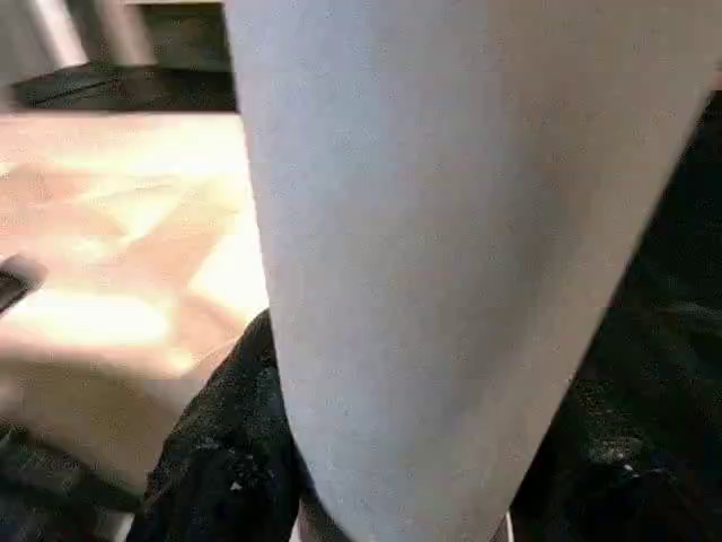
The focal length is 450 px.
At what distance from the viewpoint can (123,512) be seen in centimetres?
18.9

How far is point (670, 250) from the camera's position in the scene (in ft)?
0.974

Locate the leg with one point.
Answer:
[451,247]

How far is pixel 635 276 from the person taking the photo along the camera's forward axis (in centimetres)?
28.0
